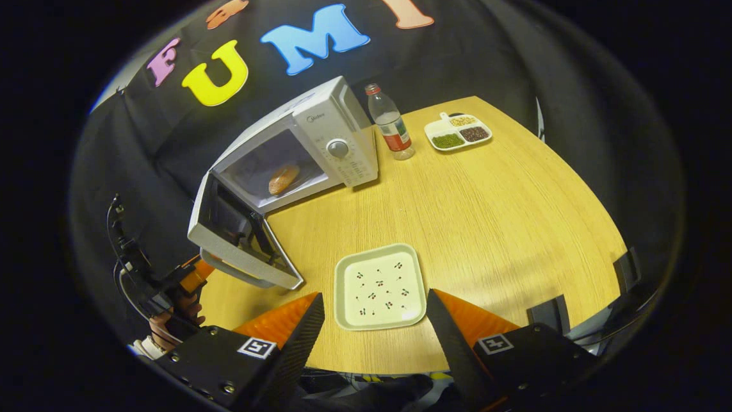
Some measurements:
In this photo, of the point at <512, 271> and the point at <269, 345>, the one closer to the camera is the point at <269, 345>.
The point at <362, 211> is at a depth of 420 millimetres.
From where the picture was taken, the point at <476, 145> is about 398 millimetres away.
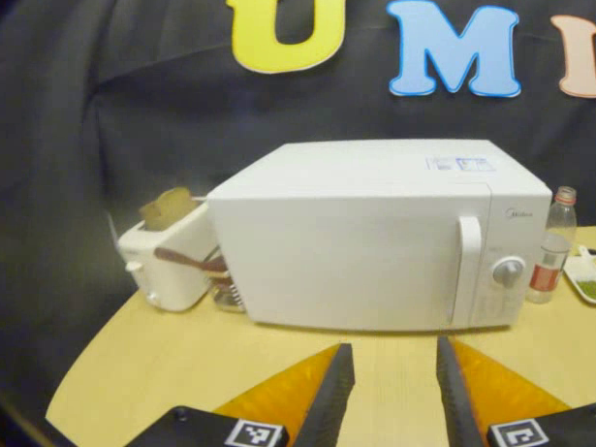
In this photo, of the point at <214, 155> and the point at <307, 433>, the one closer to the camera is the point at <307, 433>.
The point at <595, 33> is at a depth of 411 millimetres.
From where the picture was taken, the point at <158, 322> is about 541 millimetres away.
